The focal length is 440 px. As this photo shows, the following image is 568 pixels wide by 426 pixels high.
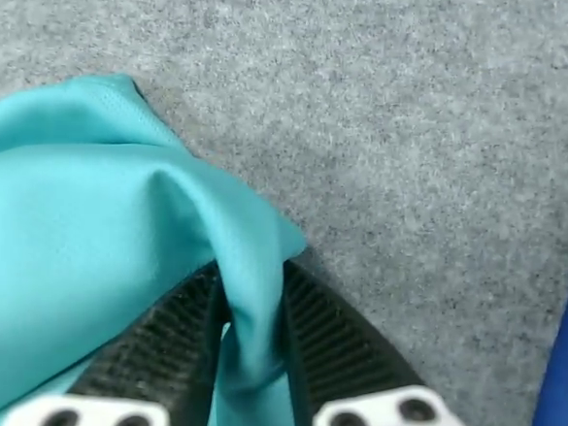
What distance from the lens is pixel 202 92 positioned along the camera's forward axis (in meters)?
0.16

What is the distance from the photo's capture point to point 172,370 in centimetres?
8.9

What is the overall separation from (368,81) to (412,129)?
2.3 cm

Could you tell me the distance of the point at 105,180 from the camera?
5.08 inches

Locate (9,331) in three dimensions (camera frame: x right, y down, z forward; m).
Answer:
(-0.082, 0.035, 0.132)

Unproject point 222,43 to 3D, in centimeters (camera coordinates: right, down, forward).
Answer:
(-2.3, -6.4, 16.5)

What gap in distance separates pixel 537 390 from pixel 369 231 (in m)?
0.07

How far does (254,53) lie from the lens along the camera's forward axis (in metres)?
0.16

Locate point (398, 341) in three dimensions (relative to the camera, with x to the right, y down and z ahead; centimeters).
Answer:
(3.7, 4.1, 14.3)

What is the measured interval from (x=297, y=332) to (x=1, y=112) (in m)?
0.12

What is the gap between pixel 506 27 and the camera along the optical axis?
0.16m

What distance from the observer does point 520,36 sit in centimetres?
15.5

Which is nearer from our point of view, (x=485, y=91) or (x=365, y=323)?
(x=365, y=323)

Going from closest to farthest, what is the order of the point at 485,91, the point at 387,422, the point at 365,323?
the point at 387,422 → the point at 365,323 → the point at 485,91

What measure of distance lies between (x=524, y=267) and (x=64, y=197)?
0.14 metres

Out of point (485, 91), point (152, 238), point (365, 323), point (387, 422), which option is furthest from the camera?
point (485, 91)

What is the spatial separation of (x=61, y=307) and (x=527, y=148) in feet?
0.52

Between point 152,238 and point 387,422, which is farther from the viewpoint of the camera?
point 152,238

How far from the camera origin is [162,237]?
133 mm

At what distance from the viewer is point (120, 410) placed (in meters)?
0.08

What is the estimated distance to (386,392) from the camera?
0.08 meters

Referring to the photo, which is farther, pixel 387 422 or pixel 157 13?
pixel 157 13

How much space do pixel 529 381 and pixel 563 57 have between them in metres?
0.11
